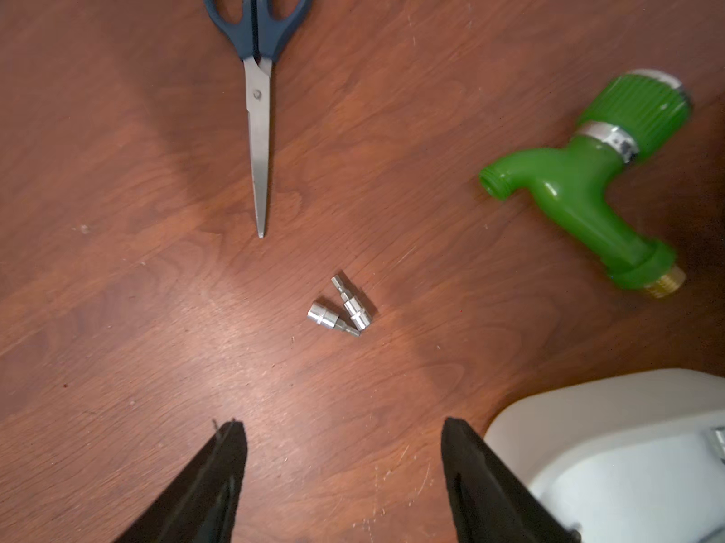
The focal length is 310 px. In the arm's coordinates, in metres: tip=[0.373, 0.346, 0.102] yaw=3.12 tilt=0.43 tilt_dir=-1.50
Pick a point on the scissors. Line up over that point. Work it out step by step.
Scissors: at (259, 36)
Going straight down, the gripper lands at: (354, 349)
Offset right in the picture ≈ -0.056 m
Offset up in the picture ≈ 0.173 m
Picture right, in the arm's axes = (cos(yaw), sin(yaw)) = (cos(3.12), sin(3.12)) = (-1.000, 0.022)
Picture up, in the arm's axes = (-sin(yaw), cos(yaw)) = (-0.022, -1.000)
Move = offset right × picture right + offset up × picture up = -0.056 × (-1.000, 0.022) + 0.173 × (-0.022, -1.000) = (0.052, -0.174) m
Goal = tip + move = (0.373, 0.346) + (0.052, -0.174) = (0.425, 0.172) m
Distance to move = √(0.052² + (-0.174)²) = 0.182 m
Lined up already (within 0.02 m)? 0.182 ≥ 0.02, so no
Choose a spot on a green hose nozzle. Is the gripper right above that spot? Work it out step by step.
Green hose nozzle: at (640, 110)
Going straight down, the gripper lands at: (354, 349)
Offset right in the picture ≈ 0.132 m
Offset up in the picture ≈ 0.118 m
Picture right, in the arm's axes = (cos(yaw), sin(yaw)) = (cos(3.12), sin(3.12)) = (-1.000, 0.022)
Picture up, in the arm's axes = (-sin(yaw), cos(yaw)) = (-0.022, -1.000)
Move = offset right × picture right + offset up × picture up = 0.132 × (-1.000, 0.022) + 0.118 × (-0.022, -1.000) = (-0.135, -0.115) m
Goal = tip + move = (0.373, 0.346) + (-0.135, -0.115) = (0.238, 0.231) m
Distance to move = √((-0.135)² + (-0.115)²) = 0.177 m
Lined up (within 0.02 m)? 0.177 ≥ 0.02, so no
